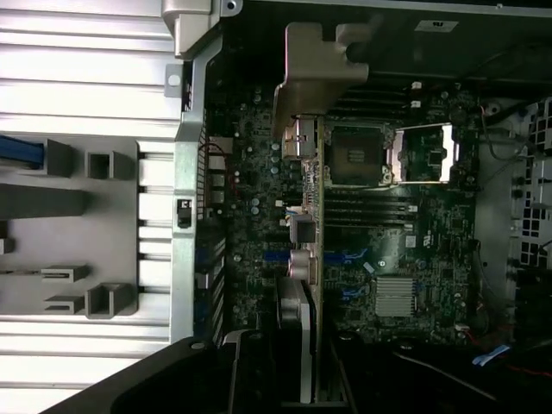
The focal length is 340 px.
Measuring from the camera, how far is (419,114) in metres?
0.384

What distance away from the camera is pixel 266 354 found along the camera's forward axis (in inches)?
3.77

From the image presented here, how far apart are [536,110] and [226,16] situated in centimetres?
36.9

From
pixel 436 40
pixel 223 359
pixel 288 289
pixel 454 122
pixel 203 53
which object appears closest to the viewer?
pixel 223 359

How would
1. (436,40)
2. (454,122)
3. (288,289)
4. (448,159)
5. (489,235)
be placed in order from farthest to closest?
(489,235) → (454,122) → (448,159) → (436,40) → (288,289)

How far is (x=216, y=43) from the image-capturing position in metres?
0.247

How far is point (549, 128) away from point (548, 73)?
0.058 meters

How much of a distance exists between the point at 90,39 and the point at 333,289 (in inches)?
16.00

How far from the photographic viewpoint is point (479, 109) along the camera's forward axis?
1.270 feet

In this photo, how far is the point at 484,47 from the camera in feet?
1.012

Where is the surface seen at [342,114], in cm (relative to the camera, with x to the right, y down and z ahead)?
(7.7, -11.0, 38.3)

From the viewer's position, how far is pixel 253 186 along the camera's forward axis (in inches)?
15.12

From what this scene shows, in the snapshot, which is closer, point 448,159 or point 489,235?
point 448,159

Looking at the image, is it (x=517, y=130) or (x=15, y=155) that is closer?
(x=15, y=155)

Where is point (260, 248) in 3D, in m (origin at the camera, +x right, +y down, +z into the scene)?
(-0.017, 0.043, 0.387)

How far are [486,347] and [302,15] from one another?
403mm

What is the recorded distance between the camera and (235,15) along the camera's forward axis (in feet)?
0.771

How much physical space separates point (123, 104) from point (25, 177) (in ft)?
0.465

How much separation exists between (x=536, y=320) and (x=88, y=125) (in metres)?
0.524

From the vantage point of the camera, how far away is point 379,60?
35.1 cm

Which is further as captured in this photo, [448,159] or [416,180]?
[416,180]

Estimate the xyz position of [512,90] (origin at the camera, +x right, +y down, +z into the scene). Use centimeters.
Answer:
(28.3, -14.3, 39.9)

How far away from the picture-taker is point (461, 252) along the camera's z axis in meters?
0.392
